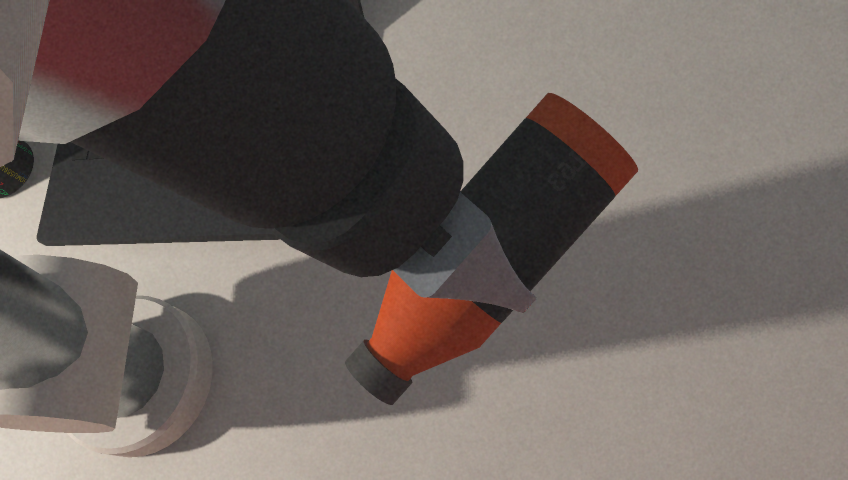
### Need to know the nearer one: the surface at (383, 79) or the surface at (97, 235).
A) the surface at (383, 79)
B) the surface at (97, 235)
A

### Looking at this photo, what's the depth of the bottle at (530, 227)?
A) 342 mm
B) 144 mm
C) 222 mm
A

### Where along the depth axis is the surface at (524, 109), counting from the camera?
A) 163 mm
B) 339 mm
C) 705 mm
C

### Distance of the surface at (774, 445) from the lens?
A) 264 mm
B) 570 mm
B

### The surface at (31, 246) nearer to the lens than the surface at (250, 132)?
A) Yes
B) No
B

### How much distance lies between the surface at (774, 445) and the bottle at (530, 227), point to point?
A) 341 mm
B) 715 mm
C) 162 mm
D) 1499 mm
A

### Estimate how far the surface at (524, 109) lies from the surface at (250, 132) in the physical scene.
A) 162 mm
B) 300 mm
C) 555 mm
C

### Depth to the surface at (143, 413), please.
A) 646 mm
B) 1373 mm
C) 2916 mm
D) 6195 mm
A

